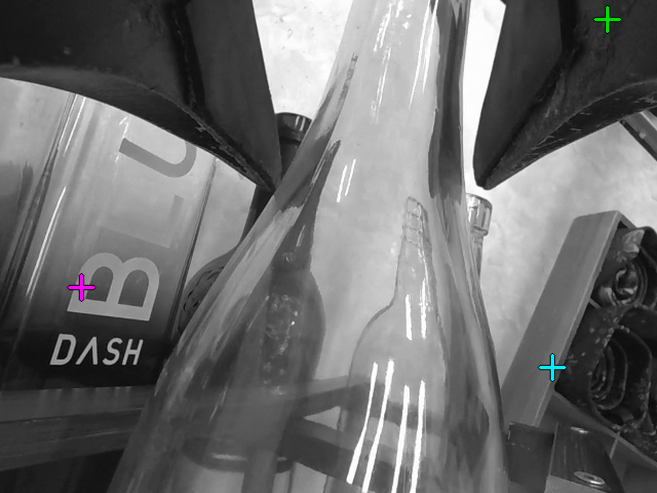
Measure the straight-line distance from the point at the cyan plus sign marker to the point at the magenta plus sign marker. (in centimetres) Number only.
33.3
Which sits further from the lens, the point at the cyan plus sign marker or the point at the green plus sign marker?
point at the cyan plus sign marker
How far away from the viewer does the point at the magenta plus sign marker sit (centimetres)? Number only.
13.3
